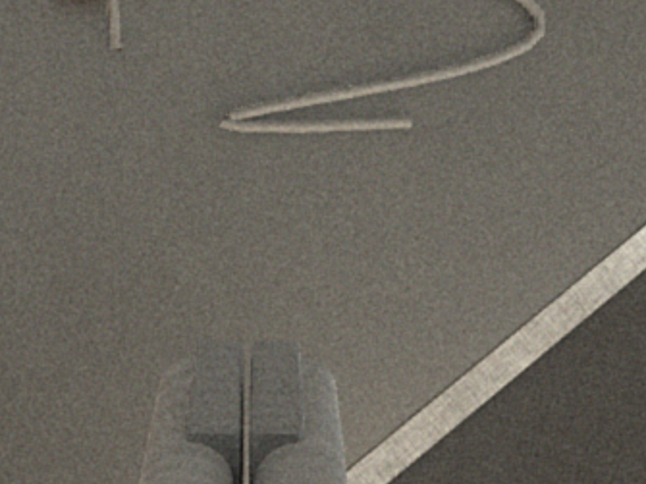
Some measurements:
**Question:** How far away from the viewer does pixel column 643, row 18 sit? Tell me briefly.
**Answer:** Roughly 428 millimetres.

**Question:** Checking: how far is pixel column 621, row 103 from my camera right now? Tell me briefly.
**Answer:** Pixel column 621, row 103 sits about 427 millimetres away.

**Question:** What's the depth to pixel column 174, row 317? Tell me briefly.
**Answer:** Approximately 392 millimetres.

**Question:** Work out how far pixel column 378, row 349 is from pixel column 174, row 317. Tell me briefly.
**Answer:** 93 millimetres

